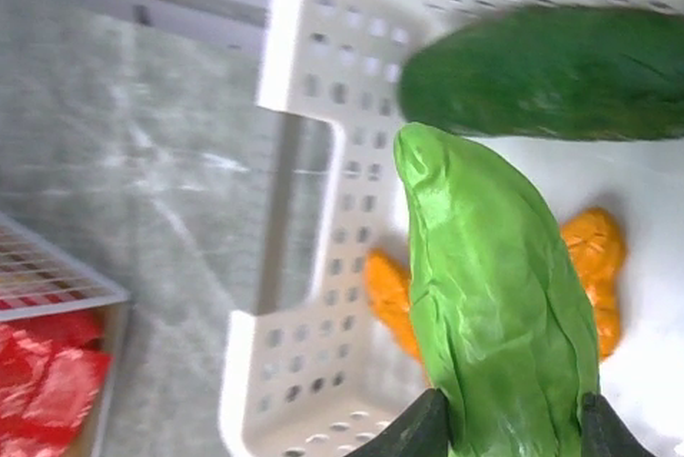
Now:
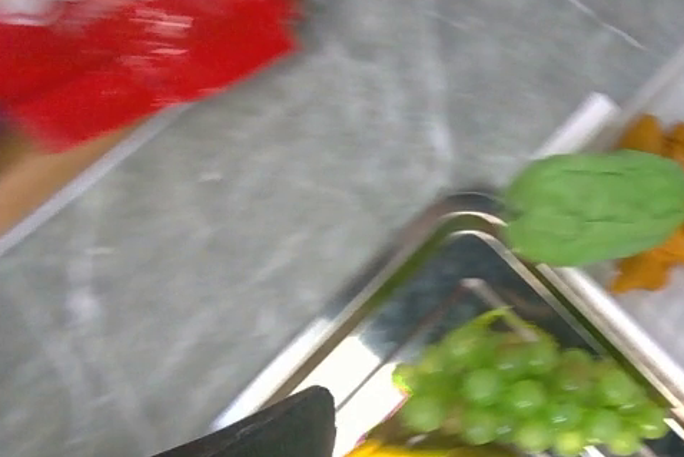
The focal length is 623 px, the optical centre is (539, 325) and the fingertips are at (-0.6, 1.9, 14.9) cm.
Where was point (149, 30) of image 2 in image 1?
[5, 409]
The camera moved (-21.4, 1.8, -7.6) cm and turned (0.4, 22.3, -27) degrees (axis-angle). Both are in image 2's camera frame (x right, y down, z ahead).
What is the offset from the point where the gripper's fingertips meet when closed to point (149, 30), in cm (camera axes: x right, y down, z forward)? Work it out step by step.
Same point in image 1: (5, 409)
Lens distortion: small
With the camera's turn undone = (5, 409) rotated by (-0.4, -22.3, 27) degrees = (-629, -29)
Parallax in x = -629 - 149 = -778 px
Pixels from centre = -629 - 539 = -1168 px
Depth = (focal length * move right - pixels from centre * move ahead) / parallax = (623 * (-21.4) - (-1168) * (-7.6)) / (-778) = (-13332.2 - 8876.8) / (-778) = -22209 / (-778) = 28.5 cm
Right of the camera: about -18.1 cm
Down from the camera: about -13.6 cm
Offset = (right, down, depth) - fingertips = (-18.1, -13.6, 28.5) - (-0.6, 1.9, 14.9) = (-17.5, -15.5, 13.6) cm
If I closed now, would that point be between the fingertips? no
